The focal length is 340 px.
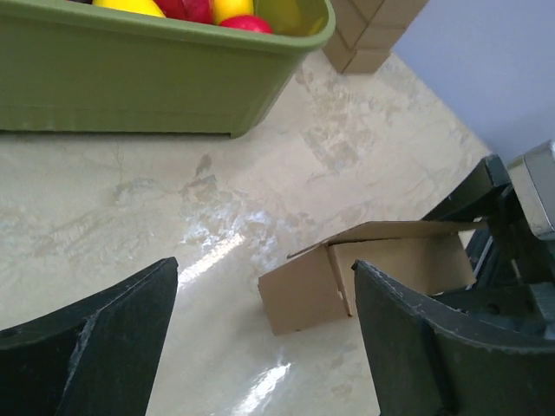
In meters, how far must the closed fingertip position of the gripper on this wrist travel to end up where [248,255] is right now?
0.223

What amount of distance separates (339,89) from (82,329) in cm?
56.6

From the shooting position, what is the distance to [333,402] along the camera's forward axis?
334 mm

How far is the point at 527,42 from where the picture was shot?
0.602 m

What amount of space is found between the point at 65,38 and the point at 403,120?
21.01 inches

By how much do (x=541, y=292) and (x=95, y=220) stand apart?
349mm

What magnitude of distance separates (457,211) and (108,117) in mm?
316

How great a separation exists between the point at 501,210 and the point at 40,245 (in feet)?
1.212

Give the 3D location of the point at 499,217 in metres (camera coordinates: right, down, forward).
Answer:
(0.155, 0.004, 0.239)

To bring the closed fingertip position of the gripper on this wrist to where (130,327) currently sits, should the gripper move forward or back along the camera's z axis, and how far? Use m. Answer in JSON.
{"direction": "back", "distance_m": 0.047}

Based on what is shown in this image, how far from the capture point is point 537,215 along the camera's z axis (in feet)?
0.491

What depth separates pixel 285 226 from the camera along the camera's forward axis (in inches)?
15.91

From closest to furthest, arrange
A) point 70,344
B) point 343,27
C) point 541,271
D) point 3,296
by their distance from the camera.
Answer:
point 70,344 < point 541,271 < point 3,296 < point 343,27

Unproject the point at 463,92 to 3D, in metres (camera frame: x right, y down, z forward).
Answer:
(0.379, -0.249, 0.704)

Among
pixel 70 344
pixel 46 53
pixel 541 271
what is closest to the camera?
pixel 70 344

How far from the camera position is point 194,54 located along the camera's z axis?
27.3cm

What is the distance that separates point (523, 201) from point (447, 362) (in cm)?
12.4

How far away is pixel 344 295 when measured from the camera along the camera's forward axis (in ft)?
0.713

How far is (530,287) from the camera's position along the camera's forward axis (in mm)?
186

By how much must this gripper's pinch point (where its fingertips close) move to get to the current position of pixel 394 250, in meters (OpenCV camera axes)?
(0.094, 0.007, 0.113)

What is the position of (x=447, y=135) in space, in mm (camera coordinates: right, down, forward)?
(318, -146, 652)

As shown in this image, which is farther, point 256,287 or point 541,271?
point 256,287

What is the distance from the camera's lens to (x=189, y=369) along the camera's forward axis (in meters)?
0.295

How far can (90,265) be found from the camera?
0.300 m

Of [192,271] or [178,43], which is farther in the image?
[192,271]

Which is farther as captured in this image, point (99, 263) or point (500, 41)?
point (500, 41)

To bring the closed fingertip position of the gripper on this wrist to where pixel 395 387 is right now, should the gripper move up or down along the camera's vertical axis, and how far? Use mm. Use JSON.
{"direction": "down", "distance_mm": 26}
